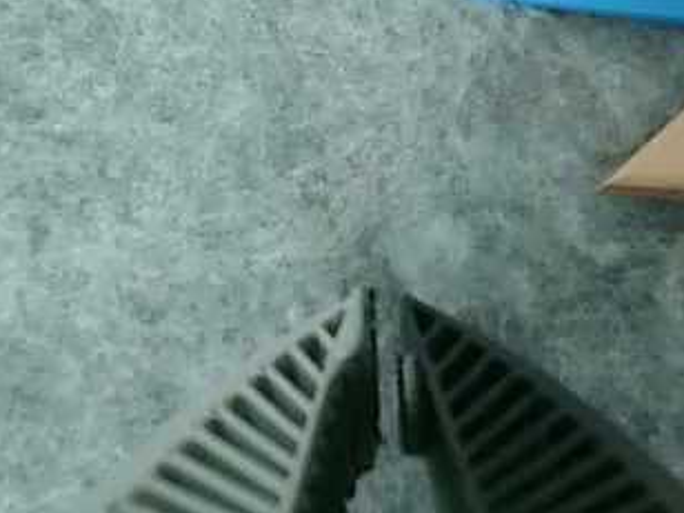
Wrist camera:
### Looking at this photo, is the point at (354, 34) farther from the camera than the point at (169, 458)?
Yep

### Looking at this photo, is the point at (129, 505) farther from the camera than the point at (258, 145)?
Nope

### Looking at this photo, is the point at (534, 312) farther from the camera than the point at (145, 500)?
Yep

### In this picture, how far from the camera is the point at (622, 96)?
Maybe 150 millimeters.

